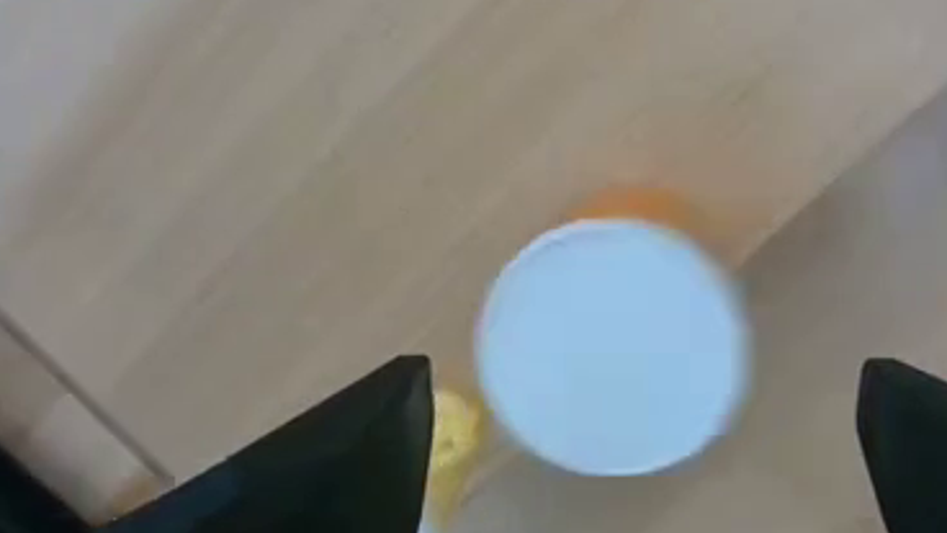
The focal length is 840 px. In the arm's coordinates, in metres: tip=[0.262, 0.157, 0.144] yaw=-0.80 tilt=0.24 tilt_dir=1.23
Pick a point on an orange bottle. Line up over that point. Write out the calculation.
Orange bottle: pixel (611, 346)
Going straight down, the gripper lands at: (655, 333)
Offset right in the image ≈ -0.008 m
Offset up in the image ≈ -0.002 m
Image right, in the arm's axes = (cos(yaw), sin(yaw)) = (cos(-0.80), sin(-0.80)) = (0.697, -0.717)
Image up, in the arm's axes = (-sin(yaw), cos(yaw)) = (0.717, 0.697)
Move = offset right · image right + offset up · image up = -0.008 · (0.697, -0.717) + (-0.002) · (0.717, 0.697) = (-0.007, 0.004) m
Target = tip + move = (0.262, 0.157) + (-0.007, 0.004) = (0.255, 0.161) m
Distance to move = √((-0.007)² + 0.004²) = 0.008 m
Lined up to begin with (within 0.02 m)? 0.008 < 0.02, so yes
